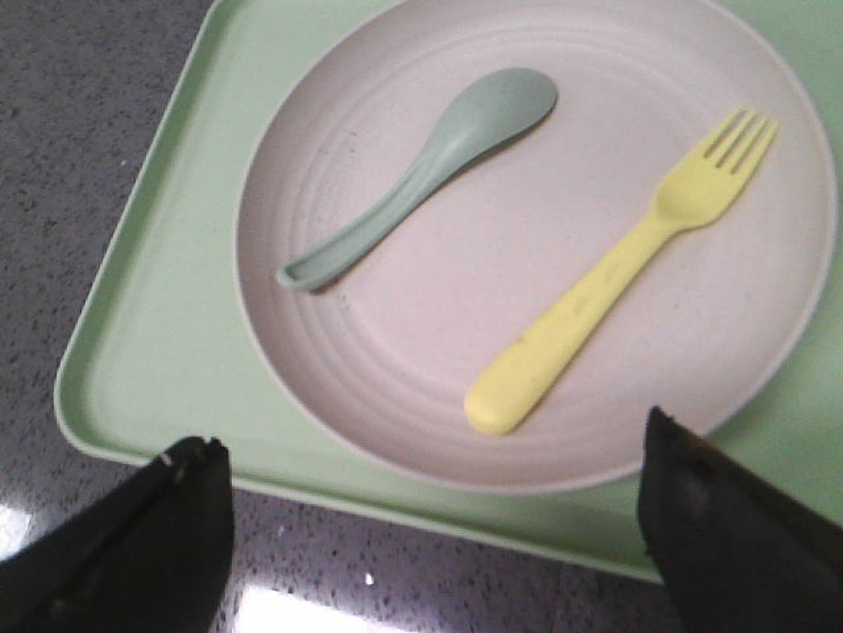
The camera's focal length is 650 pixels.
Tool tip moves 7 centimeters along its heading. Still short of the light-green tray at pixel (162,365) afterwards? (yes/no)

yes

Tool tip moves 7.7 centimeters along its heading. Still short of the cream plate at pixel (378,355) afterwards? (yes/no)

yes

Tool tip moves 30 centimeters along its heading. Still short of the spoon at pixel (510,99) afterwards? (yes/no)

no

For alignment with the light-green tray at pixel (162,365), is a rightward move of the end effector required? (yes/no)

no

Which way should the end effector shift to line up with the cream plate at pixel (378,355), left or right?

left

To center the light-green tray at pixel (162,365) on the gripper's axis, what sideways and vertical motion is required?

left by 11.9 centimeters, then down by 5.9 centimeters

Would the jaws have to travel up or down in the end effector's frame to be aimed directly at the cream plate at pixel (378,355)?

down

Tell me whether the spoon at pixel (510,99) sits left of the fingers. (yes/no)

no

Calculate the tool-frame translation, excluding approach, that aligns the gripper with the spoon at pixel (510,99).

right by 3.6 centimeters, then up by 5.4 centimeters

